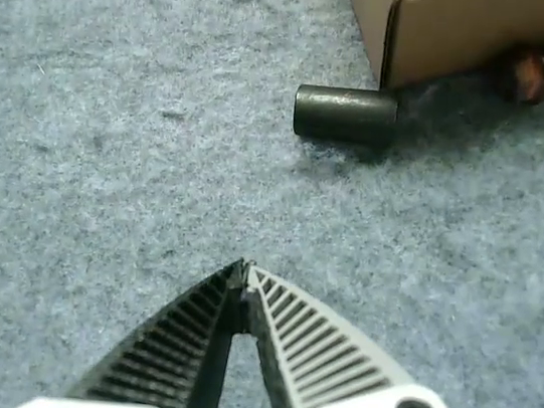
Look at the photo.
Operator: How far away from the viewer does the loose sleeve at (344, 115) sit in millimetres? Roughly is fine. Digits only.
Robot: 151
Operator: What distance is there between the loose bolt at (523, 75) and the point at (444, 195) in millimetres? Roughly is fine. Digits only.
Robot: 44
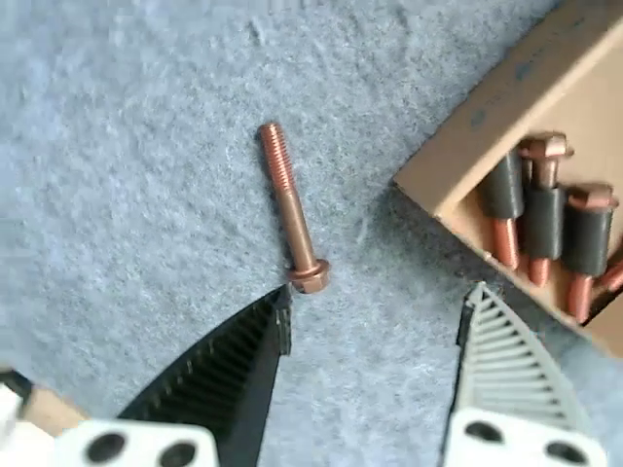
Operator: How far away from the viewer does the bolt at (288, 209) sit in millimetres? Roughly is fine. Digits only.
Robot: 189
Operator: What distance is there between the point at (37, 269) and the bolt at (288, 209) in millimetres? Roughly is fine. Digits only.
Robot: 114
